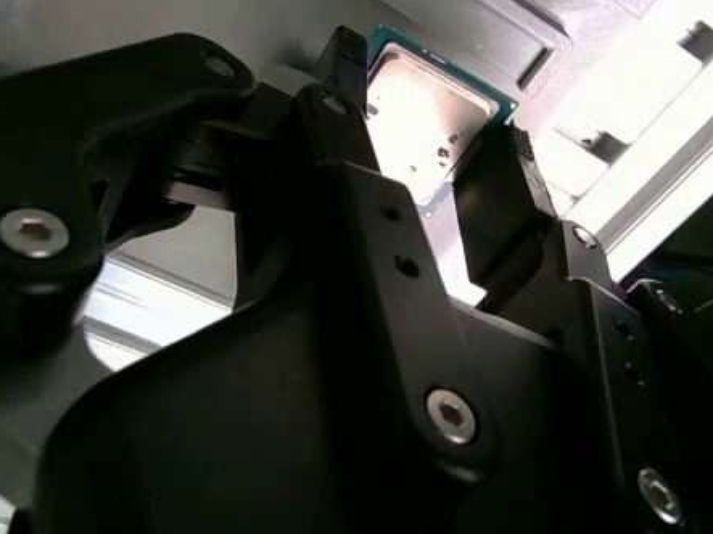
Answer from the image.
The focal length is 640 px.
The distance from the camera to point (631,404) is 3.4in.
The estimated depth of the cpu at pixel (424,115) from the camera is 5.9in.
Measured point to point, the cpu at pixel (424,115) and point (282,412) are 3.9in apart.
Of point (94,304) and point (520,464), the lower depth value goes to point (520,464).
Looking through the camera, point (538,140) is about 7.6in away.
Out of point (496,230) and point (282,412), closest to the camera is point (282,412).
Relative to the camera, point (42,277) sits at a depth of 2.5in.
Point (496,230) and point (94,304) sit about 6.5in from each other.
